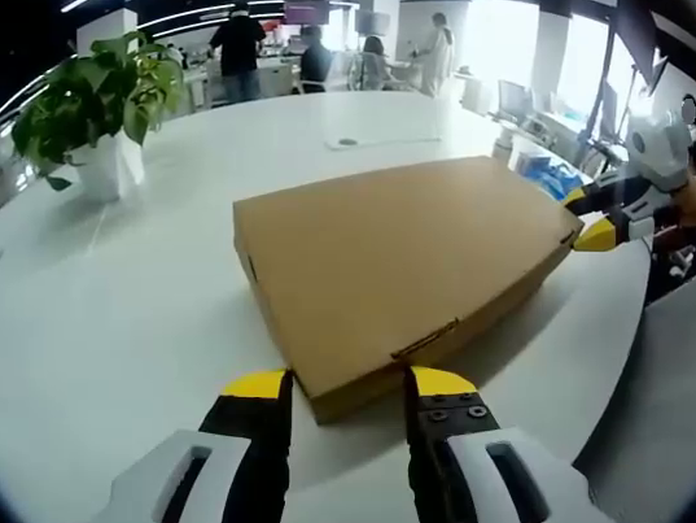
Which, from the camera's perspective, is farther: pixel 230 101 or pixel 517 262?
pixel 230 101

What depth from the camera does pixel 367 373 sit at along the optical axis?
0.344 ft

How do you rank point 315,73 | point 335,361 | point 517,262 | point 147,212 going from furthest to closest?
point 315,73, point 147,212, point 517,262, point 335,361

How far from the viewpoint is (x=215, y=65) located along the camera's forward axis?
196.5 centimetres

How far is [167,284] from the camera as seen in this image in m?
0.242

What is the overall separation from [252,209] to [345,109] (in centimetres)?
70.4

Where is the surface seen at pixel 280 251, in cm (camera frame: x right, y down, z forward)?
(-3.8, -0.6, 15.3)

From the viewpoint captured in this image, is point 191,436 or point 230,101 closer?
point 191,436

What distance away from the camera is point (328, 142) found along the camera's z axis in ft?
1.707

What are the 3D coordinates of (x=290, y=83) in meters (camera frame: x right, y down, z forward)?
(-0.633, -1.938, 2.501)

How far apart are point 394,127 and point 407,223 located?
0.550m

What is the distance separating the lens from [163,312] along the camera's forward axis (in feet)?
0.717

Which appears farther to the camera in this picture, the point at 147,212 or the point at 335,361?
the point at 147,212

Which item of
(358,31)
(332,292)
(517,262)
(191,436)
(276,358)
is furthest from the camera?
(358,31)

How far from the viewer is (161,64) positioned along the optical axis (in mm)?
294

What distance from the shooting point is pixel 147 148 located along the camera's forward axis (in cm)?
54.4

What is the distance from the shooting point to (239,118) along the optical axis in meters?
0.672

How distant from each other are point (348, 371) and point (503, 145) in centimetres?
42.8

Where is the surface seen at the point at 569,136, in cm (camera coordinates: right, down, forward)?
(181.1, -98.6, 150.3)

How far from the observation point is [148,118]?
28.4cm

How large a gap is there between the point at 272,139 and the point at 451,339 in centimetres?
54.6

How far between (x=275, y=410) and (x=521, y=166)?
0.559 metres

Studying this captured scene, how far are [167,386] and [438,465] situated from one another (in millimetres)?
212
